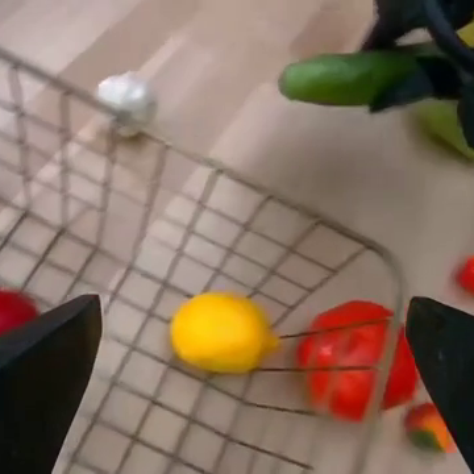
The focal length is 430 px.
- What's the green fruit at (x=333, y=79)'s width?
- 0.034 meters or so.
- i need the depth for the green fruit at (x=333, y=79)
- I'd say 0.304 meters.
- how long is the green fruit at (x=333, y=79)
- Maybe 0.088 meters.
